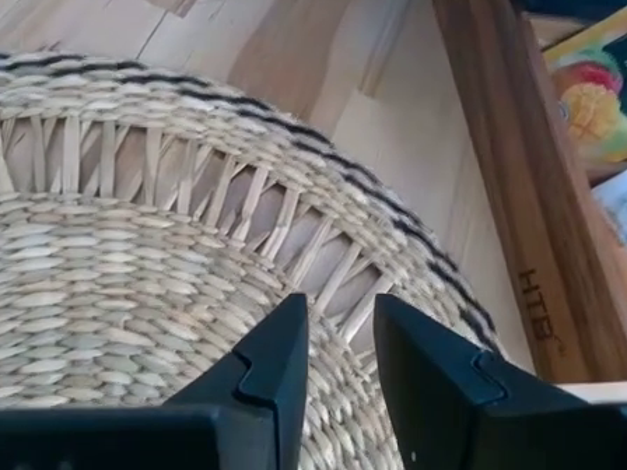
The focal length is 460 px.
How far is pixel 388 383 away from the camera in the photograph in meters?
0.093

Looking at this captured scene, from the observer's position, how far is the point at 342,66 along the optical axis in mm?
228

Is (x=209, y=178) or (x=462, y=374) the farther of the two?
(x=209, y=178)

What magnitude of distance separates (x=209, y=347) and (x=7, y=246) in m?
0.078

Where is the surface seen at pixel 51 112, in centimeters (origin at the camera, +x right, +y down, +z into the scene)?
(-10.3, -4.8, 17.5)

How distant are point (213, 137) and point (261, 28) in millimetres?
70

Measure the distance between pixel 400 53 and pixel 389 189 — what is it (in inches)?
3.38

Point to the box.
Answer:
[521,220]

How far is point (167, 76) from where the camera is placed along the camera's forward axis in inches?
7.67

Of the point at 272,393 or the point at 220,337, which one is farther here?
the point at 220,337

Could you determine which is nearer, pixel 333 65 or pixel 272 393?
pixel 272 393

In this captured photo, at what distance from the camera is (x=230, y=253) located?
175mm

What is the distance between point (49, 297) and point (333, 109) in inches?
5.65

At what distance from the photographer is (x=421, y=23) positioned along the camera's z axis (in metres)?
0.257

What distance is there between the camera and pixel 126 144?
17.9 centimetres

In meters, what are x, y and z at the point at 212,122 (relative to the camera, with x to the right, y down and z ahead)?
(-0.043, -0.048, 0.193)

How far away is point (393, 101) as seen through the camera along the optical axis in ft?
0.755

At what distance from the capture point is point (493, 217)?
221mm
